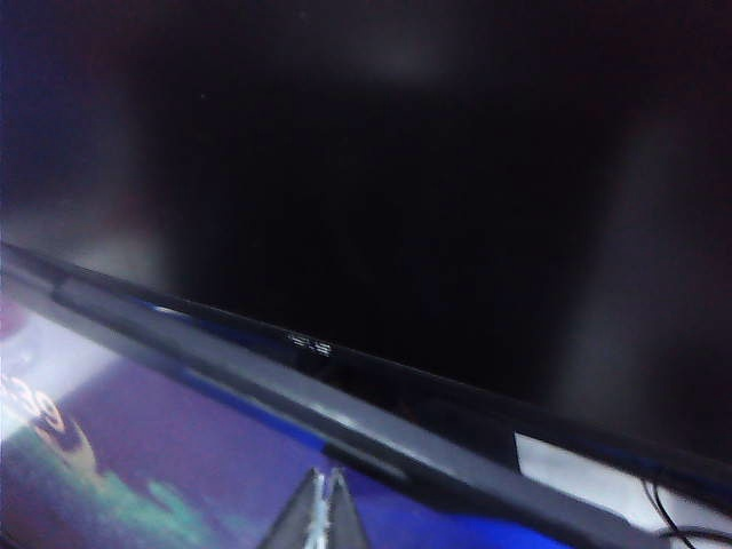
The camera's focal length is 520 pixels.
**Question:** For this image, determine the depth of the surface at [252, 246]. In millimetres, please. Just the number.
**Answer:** 278

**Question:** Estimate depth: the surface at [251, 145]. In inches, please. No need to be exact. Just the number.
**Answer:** 10

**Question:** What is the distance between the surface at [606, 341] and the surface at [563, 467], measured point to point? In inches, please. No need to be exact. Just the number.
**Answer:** 9

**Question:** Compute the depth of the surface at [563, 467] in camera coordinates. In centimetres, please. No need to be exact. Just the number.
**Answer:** 40

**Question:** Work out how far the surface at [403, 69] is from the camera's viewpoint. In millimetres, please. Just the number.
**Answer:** 201

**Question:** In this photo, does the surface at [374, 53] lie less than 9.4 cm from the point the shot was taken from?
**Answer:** no

